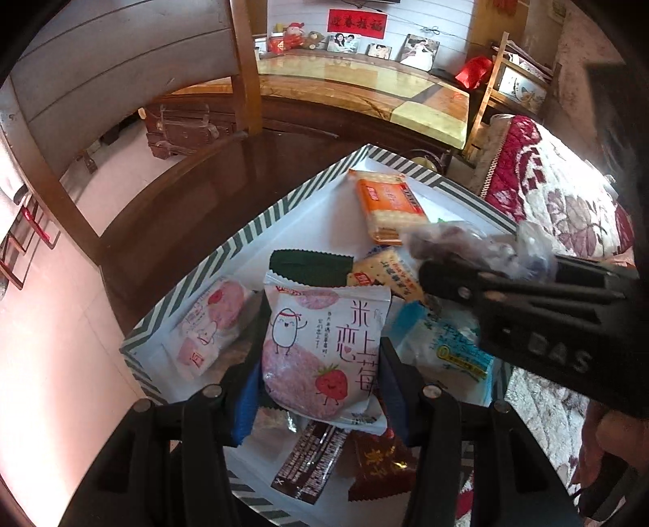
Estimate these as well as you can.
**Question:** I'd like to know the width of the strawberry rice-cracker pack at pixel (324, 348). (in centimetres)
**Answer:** 4.9

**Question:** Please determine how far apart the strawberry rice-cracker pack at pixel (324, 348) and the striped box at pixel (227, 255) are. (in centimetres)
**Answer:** 11.8

